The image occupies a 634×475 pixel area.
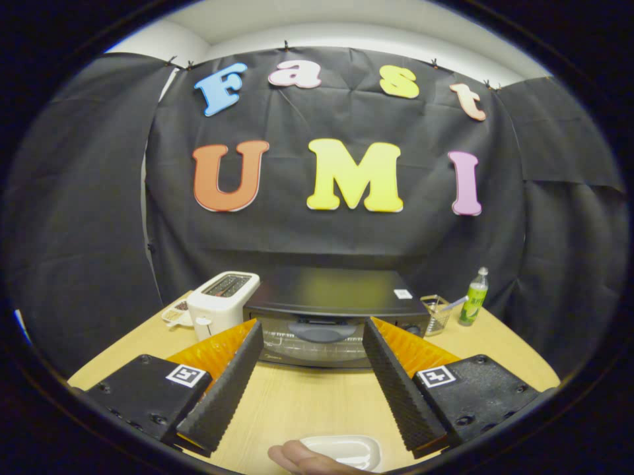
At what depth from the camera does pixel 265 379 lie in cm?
33.0

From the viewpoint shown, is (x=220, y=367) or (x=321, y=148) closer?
(x=220, y=367)

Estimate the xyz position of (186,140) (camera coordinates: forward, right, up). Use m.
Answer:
(0.722, -0.561, 0.489)

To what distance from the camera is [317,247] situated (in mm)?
716

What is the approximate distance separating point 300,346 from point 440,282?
2.096ft

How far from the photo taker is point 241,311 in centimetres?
39.1

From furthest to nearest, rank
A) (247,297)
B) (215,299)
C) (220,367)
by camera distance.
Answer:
(247,297), (215,299), (220,367)

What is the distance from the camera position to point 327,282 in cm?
43.5

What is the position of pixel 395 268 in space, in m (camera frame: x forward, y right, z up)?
(0.715, 0.274, -0.121)

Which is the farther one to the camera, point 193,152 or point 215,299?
point 193,152

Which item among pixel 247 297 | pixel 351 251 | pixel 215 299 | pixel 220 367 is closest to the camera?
pixel 220 367

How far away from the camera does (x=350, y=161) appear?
744mm

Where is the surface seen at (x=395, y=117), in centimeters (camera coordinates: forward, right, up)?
(72.8, 32.4, 57.7)

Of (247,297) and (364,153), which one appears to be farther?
(364,153)

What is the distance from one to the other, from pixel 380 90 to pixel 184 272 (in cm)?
123.2

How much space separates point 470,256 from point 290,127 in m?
0.928

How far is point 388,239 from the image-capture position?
2.330 feet

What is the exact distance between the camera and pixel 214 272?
73.8 centimetres

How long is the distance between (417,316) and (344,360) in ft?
0.567

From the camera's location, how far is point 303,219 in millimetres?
729

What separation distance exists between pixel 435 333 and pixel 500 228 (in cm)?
64.3

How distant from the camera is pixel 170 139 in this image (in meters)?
0.691

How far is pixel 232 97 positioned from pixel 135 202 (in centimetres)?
66.7
